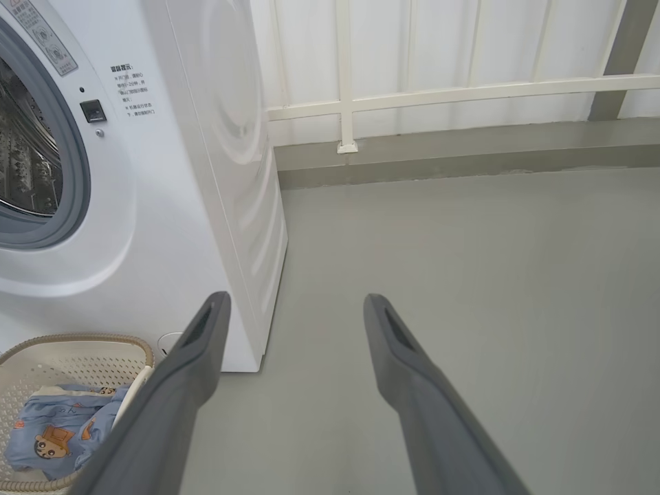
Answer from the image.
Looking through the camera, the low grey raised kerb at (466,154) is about 109.5 centimeters away.
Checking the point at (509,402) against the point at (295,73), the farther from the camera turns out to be the point at (295,73).
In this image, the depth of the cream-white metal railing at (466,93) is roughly 108.8 centimeters.
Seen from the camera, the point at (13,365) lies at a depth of 48.0 centimeters.
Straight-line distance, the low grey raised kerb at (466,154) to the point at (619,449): 83.3 centimeters.
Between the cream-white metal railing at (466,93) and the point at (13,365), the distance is 128.2 centimeters.
